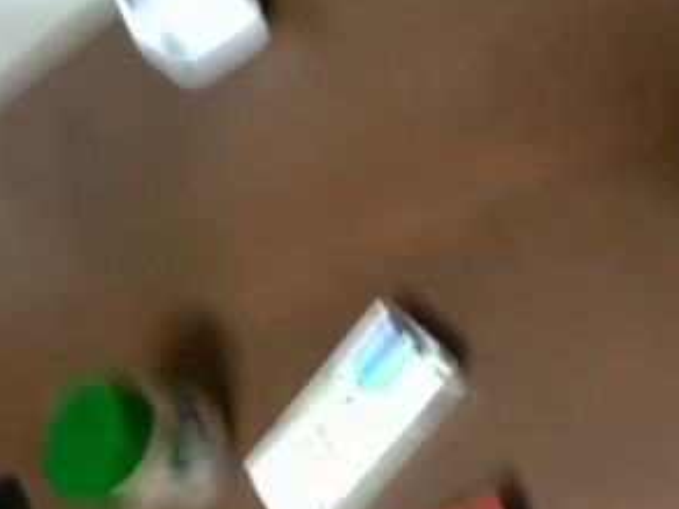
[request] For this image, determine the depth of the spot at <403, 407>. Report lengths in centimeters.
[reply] 37.0 cm
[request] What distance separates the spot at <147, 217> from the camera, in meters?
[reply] 0.559 m
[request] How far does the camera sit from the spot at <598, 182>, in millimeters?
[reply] 364 mm
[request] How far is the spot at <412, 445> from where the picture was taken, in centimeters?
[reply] 38.7 cm
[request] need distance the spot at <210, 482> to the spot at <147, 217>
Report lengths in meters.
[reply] 0.203 m
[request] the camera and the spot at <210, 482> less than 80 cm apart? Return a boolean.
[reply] True
